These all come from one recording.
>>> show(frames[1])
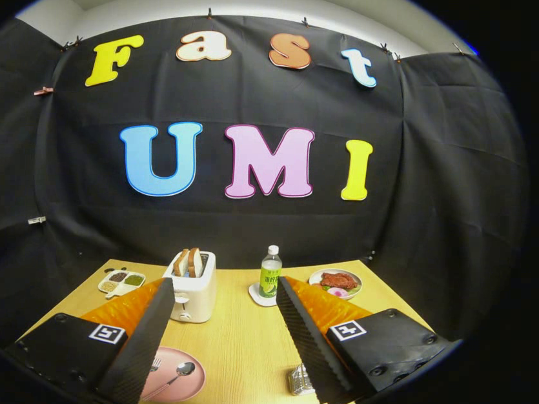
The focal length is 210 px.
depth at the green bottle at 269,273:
23.7 in
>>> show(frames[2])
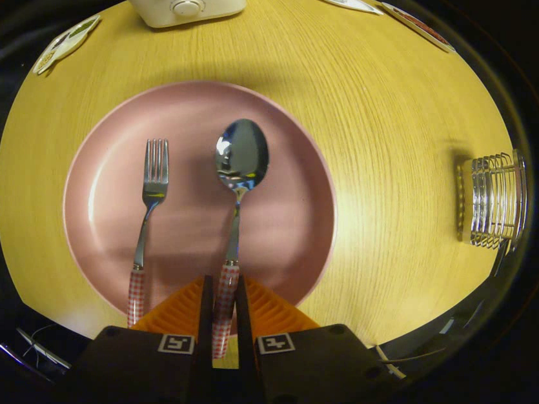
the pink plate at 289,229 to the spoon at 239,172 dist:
2.3 in
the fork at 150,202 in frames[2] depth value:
5.6 in
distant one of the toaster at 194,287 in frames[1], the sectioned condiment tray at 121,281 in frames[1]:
The sectioned condiment tray
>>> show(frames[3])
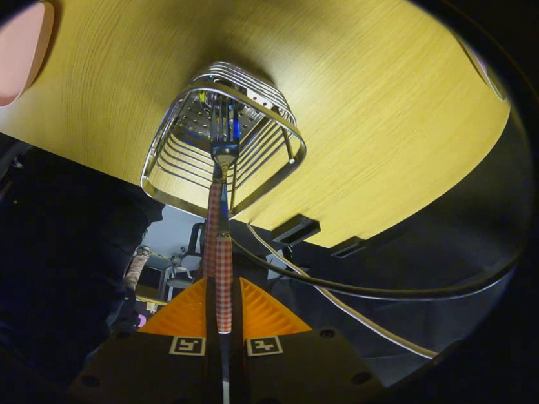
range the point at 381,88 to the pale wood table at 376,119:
1.6 in
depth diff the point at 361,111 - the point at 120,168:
-1.9 in
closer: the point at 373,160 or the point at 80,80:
The point at 80,80
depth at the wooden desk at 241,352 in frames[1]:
15.3 in
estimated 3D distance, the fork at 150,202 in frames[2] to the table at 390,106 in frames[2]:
9.3 in
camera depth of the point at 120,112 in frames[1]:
23.6 in
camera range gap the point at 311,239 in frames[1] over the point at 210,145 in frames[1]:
8.2 in
